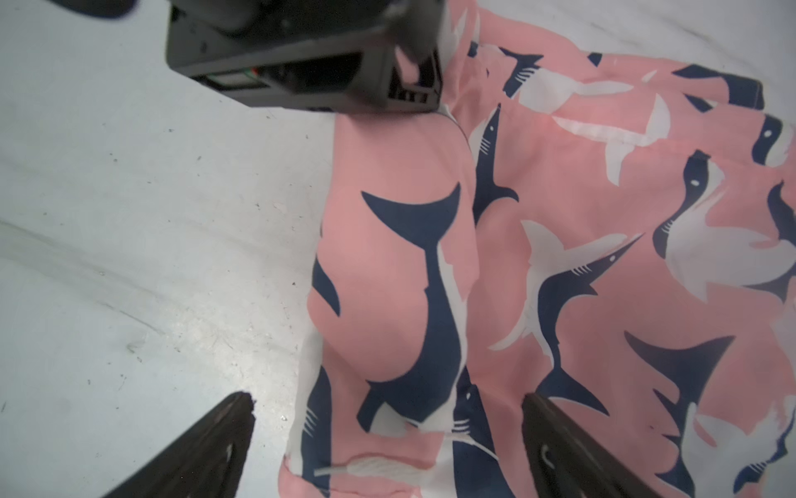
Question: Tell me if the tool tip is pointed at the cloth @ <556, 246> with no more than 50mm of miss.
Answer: No

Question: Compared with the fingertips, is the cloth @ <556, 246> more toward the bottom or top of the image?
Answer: Top

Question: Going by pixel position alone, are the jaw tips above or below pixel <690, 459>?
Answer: Above

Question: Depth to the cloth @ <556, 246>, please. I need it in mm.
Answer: 196mm

